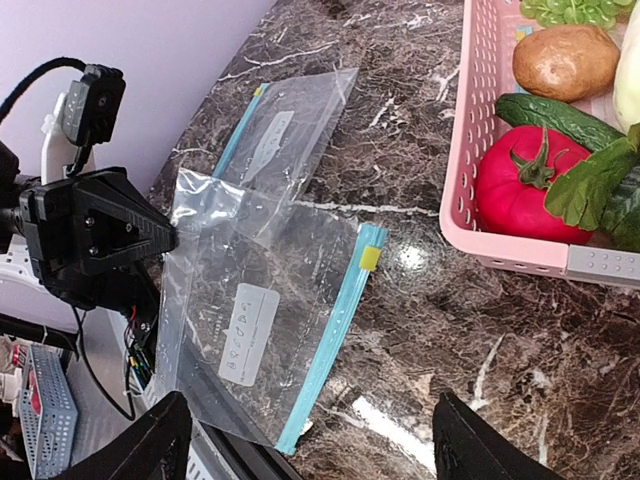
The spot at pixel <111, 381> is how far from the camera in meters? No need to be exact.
0.47
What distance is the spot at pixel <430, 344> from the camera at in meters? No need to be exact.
0.22
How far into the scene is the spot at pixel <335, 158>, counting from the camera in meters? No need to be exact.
0.34
